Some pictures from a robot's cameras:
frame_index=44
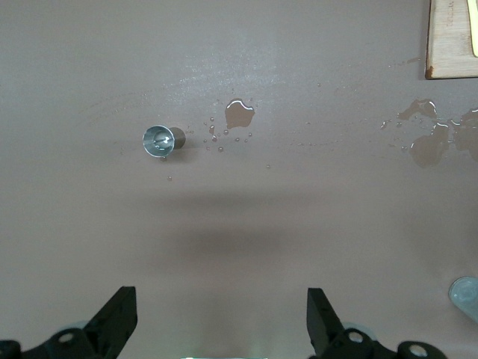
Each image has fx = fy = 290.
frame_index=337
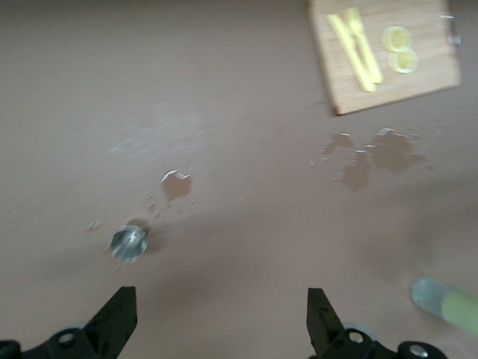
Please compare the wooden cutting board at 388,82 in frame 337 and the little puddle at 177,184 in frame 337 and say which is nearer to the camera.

Of the two, the wooden cutting board at 388,82 in frame 337 and the little puddle at 177,184 in frame 337, the one nearest the camera is the little puddle.

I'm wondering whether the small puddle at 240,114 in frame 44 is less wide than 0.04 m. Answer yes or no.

no

